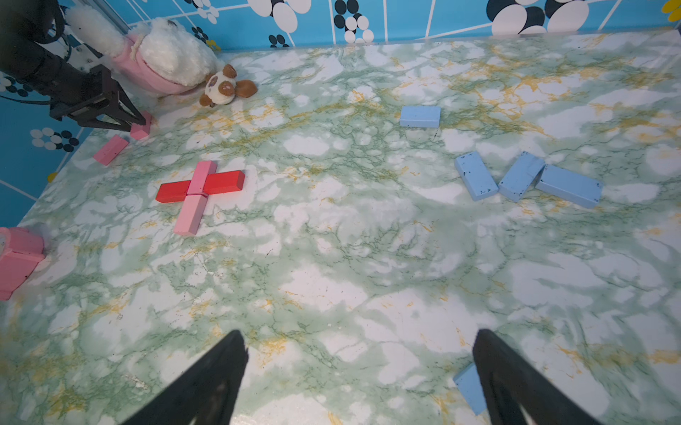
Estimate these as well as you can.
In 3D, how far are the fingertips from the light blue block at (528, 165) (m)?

about 0.322 m

